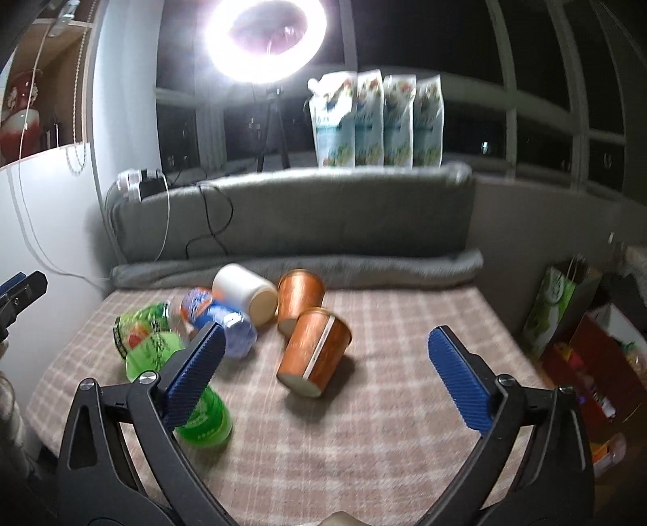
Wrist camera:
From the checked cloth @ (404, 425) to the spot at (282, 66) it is 64 cm.
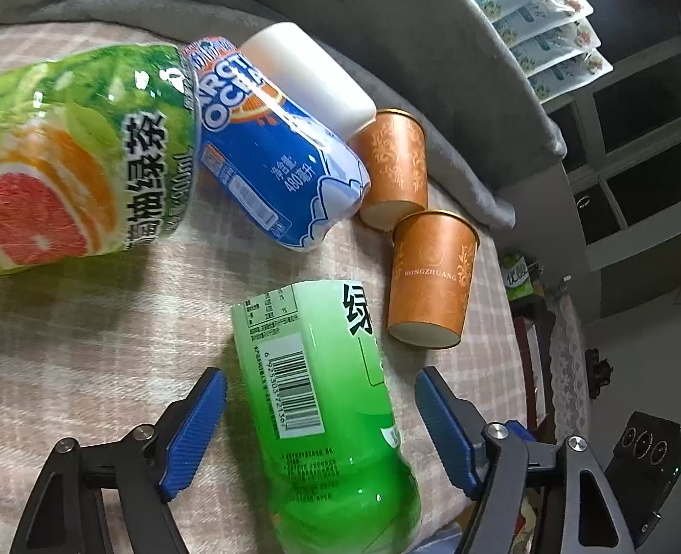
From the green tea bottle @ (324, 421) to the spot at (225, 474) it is 6 cm.
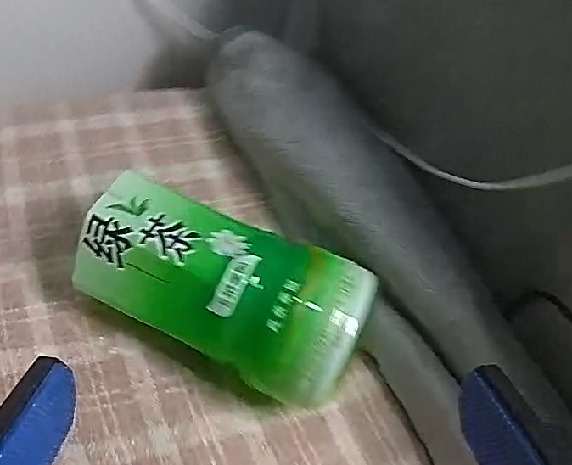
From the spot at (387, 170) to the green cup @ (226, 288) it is 12 cm.
